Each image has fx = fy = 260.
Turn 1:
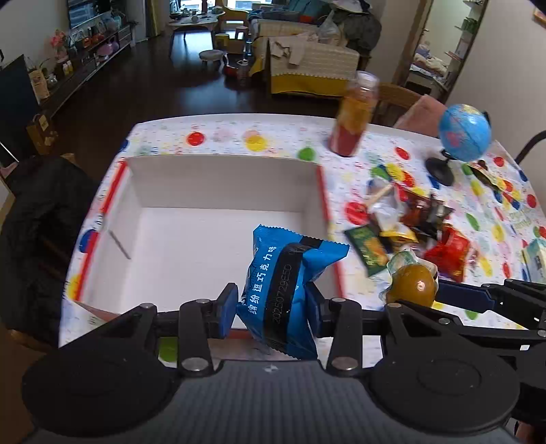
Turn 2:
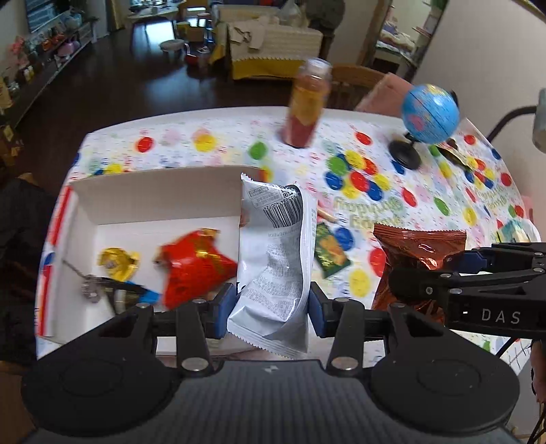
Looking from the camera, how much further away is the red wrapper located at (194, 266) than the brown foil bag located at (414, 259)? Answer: 13.3 centimeters
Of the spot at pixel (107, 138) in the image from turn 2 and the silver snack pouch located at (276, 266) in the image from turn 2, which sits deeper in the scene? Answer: the spot at pixel (107, 138) in the image from turn 2
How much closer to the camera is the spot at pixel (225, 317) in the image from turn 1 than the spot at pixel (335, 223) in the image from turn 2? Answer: 31.7 centimeters
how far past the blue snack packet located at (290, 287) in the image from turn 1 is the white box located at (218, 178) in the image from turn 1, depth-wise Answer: 22.1 centimeters
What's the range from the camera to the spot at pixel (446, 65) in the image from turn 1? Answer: 240.3 centimeters
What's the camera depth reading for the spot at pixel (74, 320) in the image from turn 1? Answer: 27.2 centimeters
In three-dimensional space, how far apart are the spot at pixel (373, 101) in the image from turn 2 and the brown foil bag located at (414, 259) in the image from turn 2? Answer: 92.1 centimeters
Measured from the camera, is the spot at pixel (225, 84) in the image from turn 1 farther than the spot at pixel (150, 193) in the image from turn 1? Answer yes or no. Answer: yes
